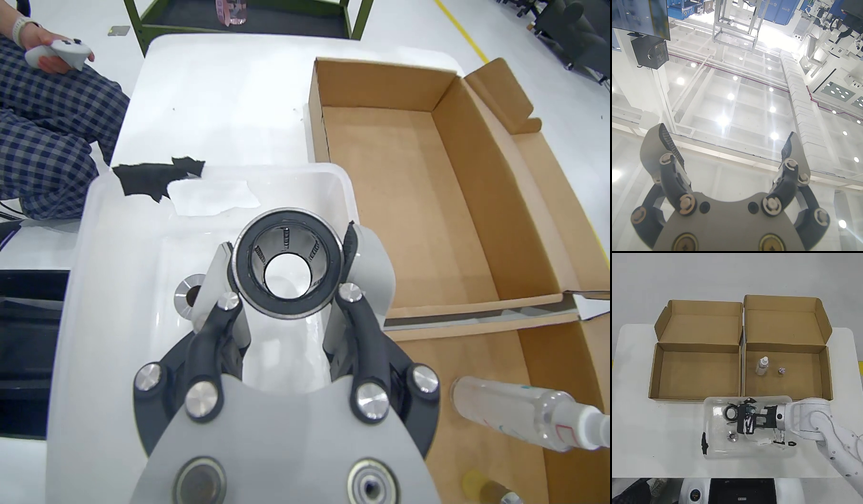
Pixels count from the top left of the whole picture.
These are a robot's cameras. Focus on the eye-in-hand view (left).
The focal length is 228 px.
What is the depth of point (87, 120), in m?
0.45
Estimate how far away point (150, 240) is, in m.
0.24
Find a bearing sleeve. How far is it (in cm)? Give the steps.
Pixel: (285, 306)
Edge pixels: (264, 313), (311, 214)
Apparent span = √((311 − 264)² + (313 − 214)²) = 110 px
Real span ≈ 5.0 cm
Distance = focal length × real span / apparent span = 228 × 5.0 / 110 = 10.4 cm
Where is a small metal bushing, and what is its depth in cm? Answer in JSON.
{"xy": [188, 297], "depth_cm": 18.3}
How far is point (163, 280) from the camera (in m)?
0.23
